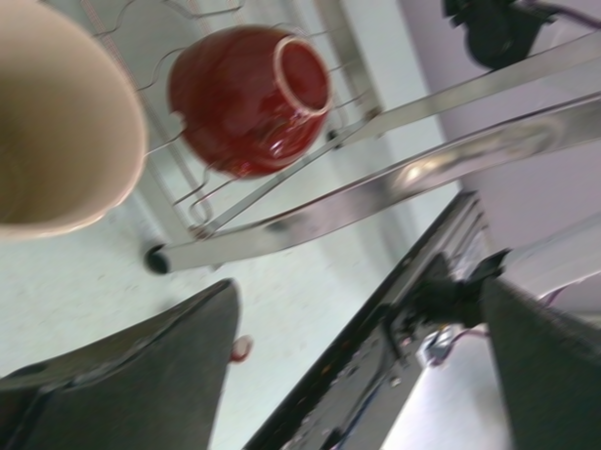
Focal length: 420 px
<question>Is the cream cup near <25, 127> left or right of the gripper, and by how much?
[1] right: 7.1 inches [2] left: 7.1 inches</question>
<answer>[2]</answer>
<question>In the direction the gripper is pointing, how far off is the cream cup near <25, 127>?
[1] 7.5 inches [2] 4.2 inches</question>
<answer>[2]</answer>
